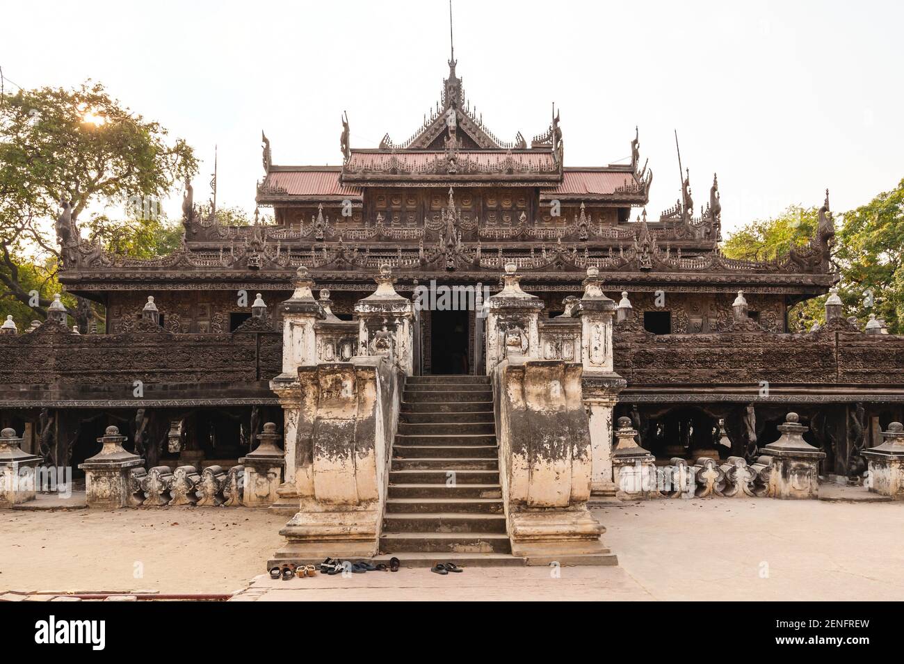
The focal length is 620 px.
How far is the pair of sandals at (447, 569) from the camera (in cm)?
547.3
